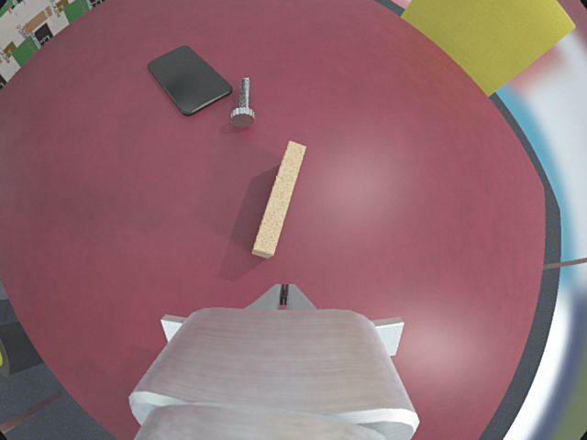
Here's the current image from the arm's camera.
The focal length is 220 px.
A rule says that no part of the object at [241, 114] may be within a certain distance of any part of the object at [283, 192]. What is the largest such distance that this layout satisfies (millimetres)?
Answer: Approximately 58 millimeters.
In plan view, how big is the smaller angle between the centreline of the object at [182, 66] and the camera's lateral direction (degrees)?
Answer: Approximately 48°.
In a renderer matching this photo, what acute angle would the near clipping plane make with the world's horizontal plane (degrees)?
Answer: Approximately 18°.
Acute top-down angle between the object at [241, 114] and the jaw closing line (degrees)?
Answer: Approximately 87°.
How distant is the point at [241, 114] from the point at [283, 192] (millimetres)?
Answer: Approximately 113 millimeters.
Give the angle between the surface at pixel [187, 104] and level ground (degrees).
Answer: Approximately 0°.
